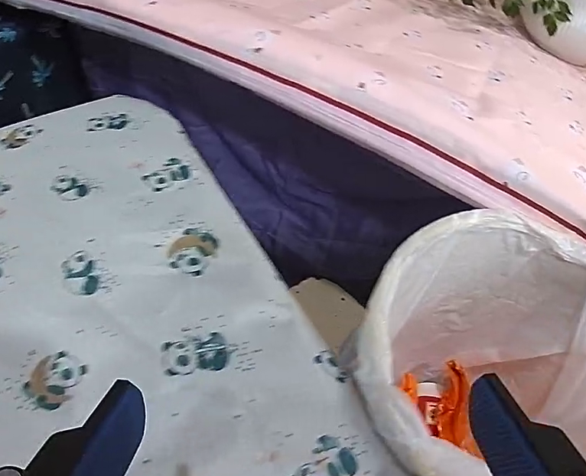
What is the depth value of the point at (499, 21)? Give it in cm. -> Approximately 63.1cm
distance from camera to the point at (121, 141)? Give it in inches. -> Approximately 13.9in
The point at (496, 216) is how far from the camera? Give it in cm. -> Approximately 32.7cm
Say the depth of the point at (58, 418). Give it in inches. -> Approximately 7.9in
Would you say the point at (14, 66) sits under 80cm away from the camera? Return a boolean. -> True
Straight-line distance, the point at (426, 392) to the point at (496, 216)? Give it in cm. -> Approximately 20.7cm
